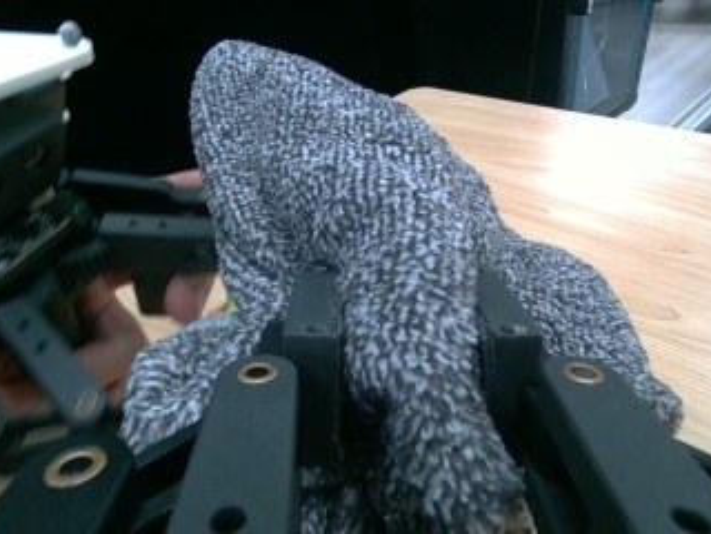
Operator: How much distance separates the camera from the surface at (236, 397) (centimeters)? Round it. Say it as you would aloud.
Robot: six centimetres
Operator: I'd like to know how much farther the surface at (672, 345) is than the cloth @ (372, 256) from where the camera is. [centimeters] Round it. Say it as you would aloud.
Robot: seventeen centimetres
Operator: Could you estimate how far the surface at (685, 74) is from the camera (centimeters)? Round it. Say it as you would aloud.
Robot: one hundred ninety-three centimetres
